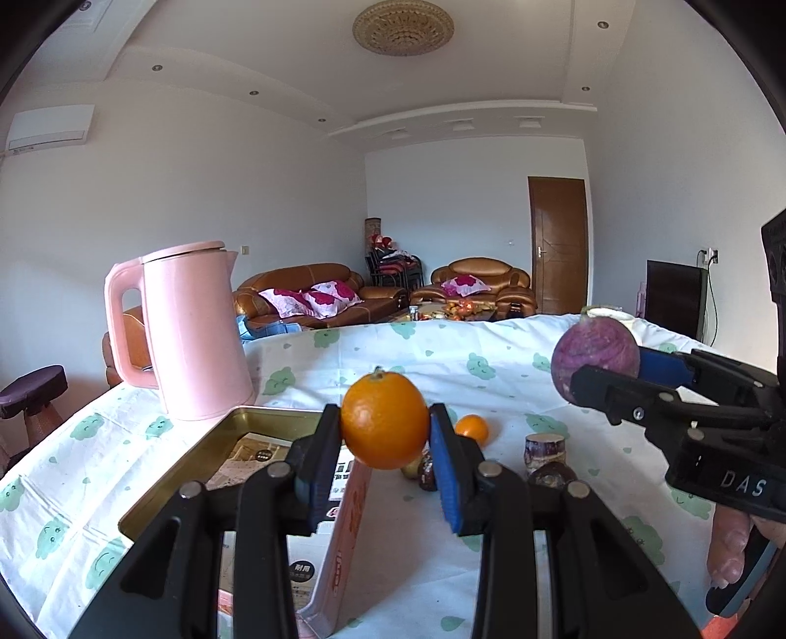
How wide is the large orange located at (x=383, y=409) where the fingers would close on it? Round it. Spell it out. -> three centimetres
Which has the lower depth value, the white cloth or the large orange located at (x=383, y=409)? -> the large orange
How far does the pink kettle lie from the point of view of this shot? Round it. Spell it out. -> thirty-one centimetres
